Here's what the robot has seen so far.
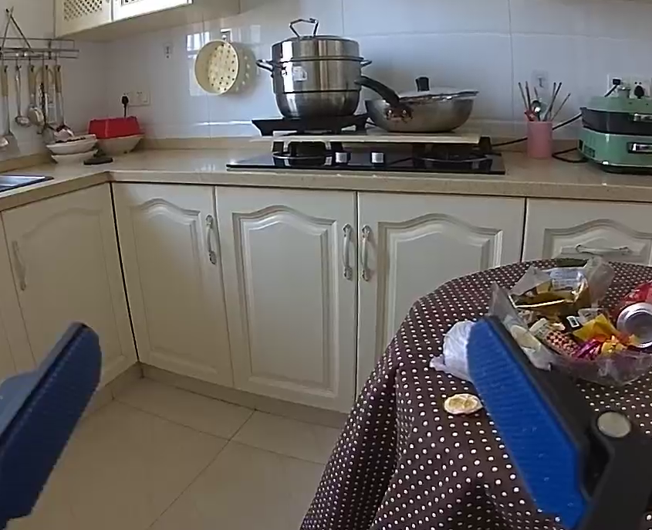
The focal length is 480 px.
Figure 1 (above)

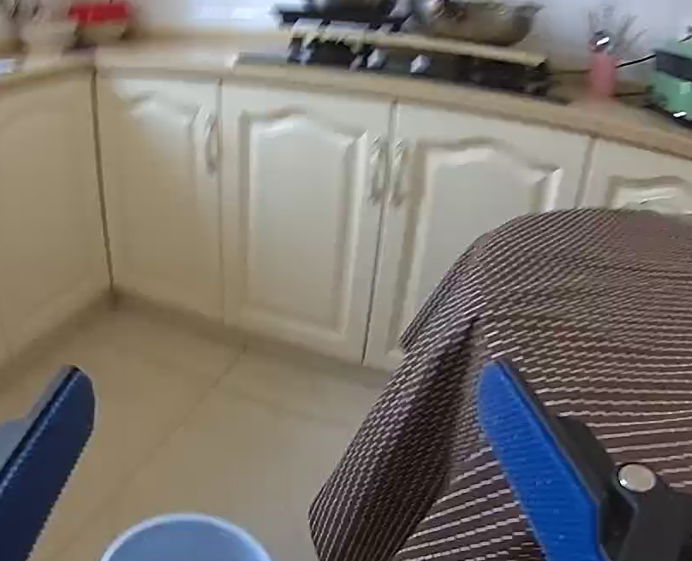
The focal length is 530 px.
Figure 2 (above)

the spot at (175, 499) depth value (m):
0.99
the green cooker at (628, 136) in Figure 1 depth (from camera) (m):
0.96
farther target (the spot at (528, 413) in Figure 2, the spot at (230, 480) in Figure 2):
spot at (230, 480) in Figure 2
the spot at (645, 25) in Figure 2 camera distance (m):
1.19
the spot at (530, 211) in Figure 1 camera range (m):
0.99
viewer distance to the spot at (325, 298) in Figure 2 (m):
1.27
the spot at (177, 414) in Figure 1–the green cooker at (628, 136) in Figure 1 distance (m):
1.52
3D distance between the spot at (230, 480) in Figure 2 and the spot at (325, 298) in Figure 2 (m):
0.48
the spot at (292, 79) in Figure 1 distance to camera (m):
1.30
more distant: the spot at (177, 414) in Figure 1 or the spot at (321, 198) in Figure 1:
spot at (177, 414) in Figure 1
